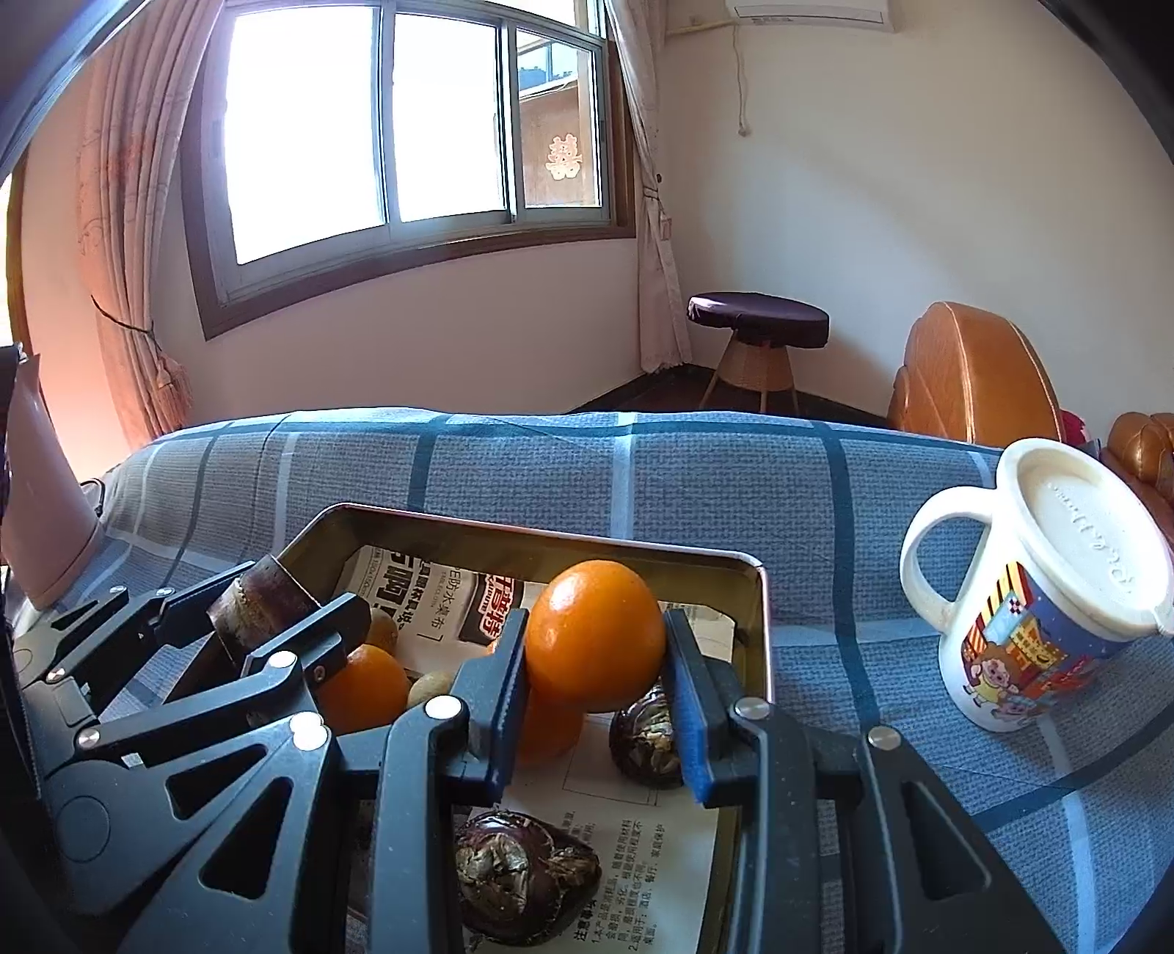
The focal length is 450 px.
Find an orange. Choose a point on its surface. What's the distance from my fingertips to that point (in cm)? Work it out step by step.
Where the fingertips would meet: pixel (595, 629), depth: about 12.9 cm
Orange: pixel (596, 627), depth: about 9.4 cm
Forward = object depth - fingertip depth = 9.4 - 12.9 = -3.5 cm
Right of the fingertips: about 0.0 cm
Down from the fingertips: about -1.0 cm
Straight-line distance = sqrt(forward^2 + right^2 + down^2) = sqrt((-3.5)^2 + 0.0^2 + (-1.0)^2) = 3.6 cm
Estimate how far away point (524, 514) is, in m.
0.209
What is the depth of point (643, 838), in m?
0.115
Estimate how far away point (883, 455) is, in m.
0.193
